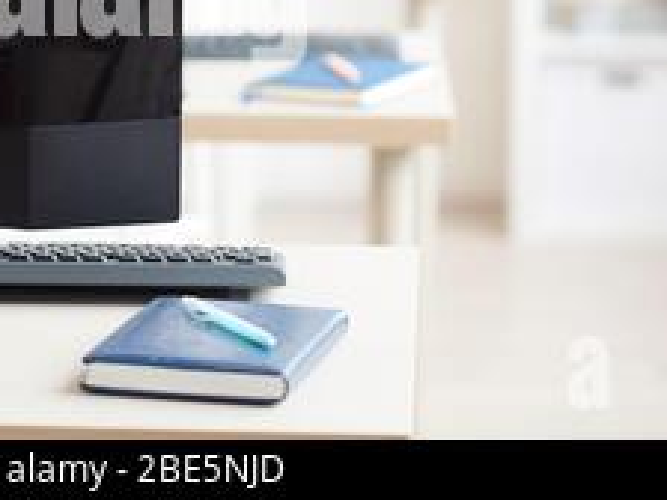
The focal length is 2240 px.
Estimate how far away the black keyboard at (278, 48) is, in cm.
302.7
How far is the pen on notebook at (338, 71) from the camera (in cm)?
274.8
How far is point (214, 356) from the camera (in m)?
1.54
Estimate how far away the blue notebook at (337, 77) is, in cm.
270.3
